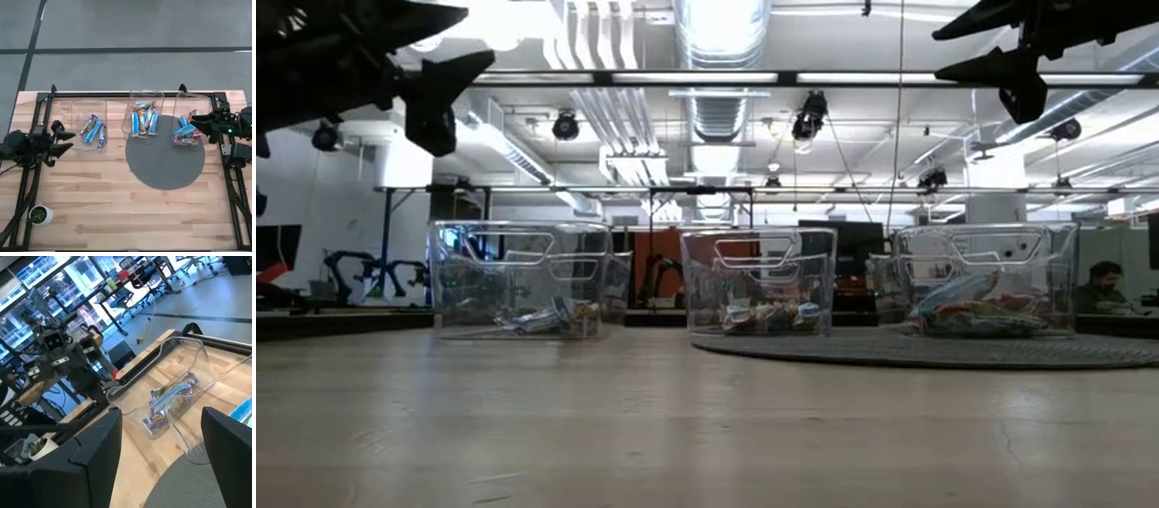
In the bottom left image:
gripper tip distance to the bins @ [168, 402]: 45 centimeters
